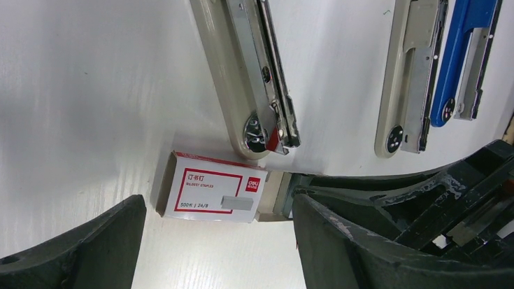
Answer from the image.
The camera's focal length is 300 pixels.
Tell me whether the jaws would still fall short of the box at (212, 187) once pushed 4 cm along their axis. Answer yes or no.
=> no
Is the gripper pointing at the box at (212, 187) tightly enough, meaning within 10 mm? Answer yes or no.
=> no
